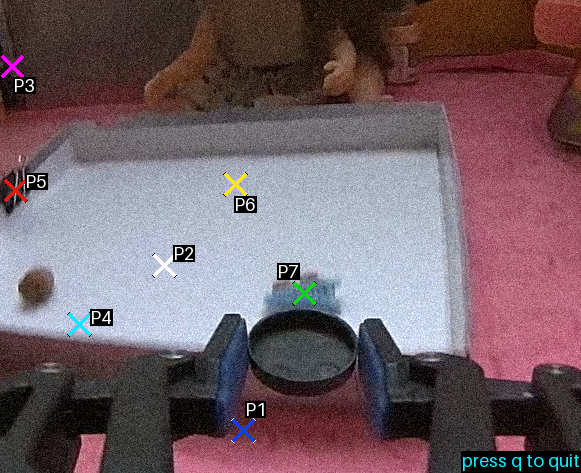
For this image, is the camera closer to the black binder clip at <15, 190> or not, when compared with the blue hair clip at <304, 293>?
no

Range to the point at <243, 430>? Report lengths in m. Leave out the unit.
0.23

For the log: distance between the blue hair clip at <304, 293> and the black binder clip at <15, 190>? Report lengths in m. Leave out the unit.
0.23

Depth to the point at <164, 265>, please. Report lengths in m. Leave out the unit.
0.33

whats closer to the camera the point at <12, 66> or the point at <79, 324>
point at <79, 324>

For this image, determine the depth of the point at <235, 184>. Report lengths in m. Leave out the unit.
0.39

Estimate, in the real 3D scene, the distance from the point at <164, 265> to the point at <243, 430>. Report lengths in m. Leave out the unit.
0.13

